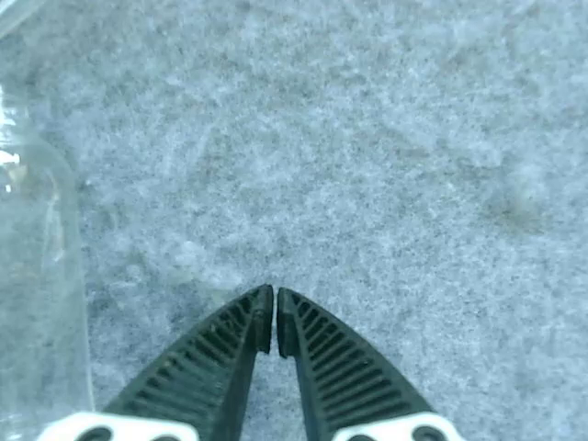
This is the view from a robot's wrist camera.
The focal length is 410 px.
Kindly provide the distance between the bottle at (x=38, y=276) and point (x=346, y=335). [mm]
Around 113 mm.
Length of the straight line joining point (x=258, y=254) and point (x=159, y=194)? [mm]
Around 42 mm.
Range to the bottle at (x=38, y=276)? [mm]
Around 146 mm.
